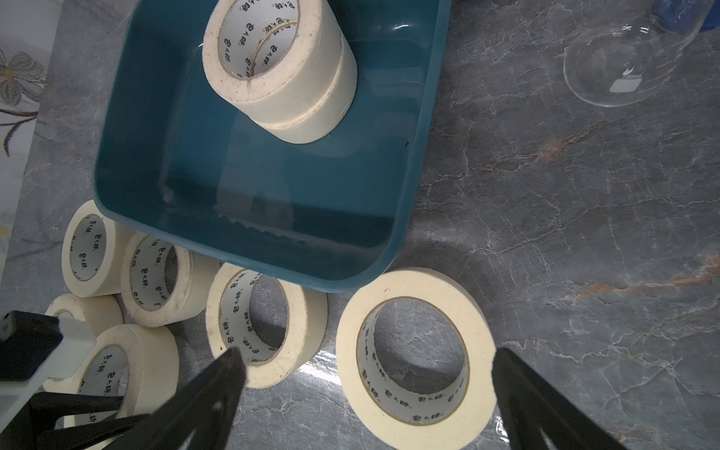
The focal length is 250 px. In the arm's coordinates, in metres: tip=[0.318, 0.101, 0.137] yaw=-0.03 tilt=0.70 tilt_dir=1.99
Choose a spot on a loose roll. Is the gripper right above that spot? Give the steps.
Loose roll: pixel (413, 284)
Spot straight below the gripper: (417, 306)
Gap right in the picture ~ 0.002 m
Gap up in the picture ~ 0.020 m
Picture right, in the arm's axes = (cos(yaw), sin(yaw)) = (cos(-0.03), sin(-0.03)) = (1.000, -0.030)
Picture up, in the arm's axes = (-sin(yaw), cos(yaw)) = (0.030, 1.000)
Move = gap right * picture right + gap up * picture up = 0.002 * (1.000, -0.030) + 0.020 * (0.030, 1.000) = (0.003, 0.020) m
Goal = tip + move = (0.318, 0.101) + (0.003, 0.020) = (0.321, 0.121) m
Length of the move = sqrt(0.003**2 + 0.020**2) = 0.02022 m
Lined up (within 0.02 m)? 0.02022 >= 0.02, so no
